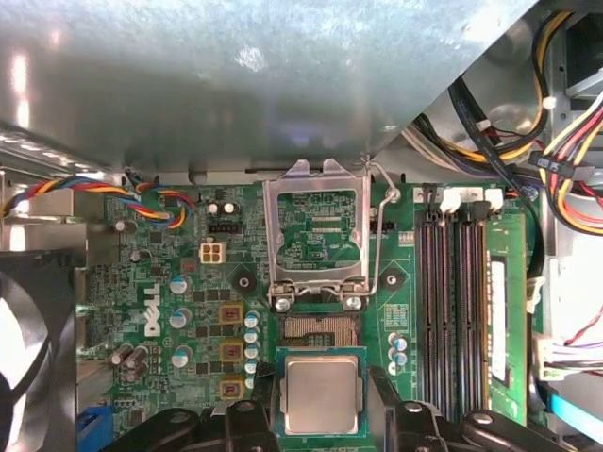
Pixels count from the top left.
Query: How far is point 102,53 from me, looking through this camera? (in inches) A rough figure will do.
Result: 3 in.
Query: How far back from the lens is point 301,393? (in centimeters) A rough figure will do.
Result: 15 cm.
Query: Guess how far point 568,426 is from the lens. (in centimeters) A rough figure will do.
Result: 20 cm.
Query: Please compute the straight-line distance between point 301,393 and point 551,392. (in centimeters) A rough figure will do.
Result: 12 cm.
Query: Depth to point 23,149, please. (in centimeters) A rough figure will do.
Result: 14 cm.
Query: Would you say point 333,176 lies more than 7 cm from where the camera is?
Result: Yes.
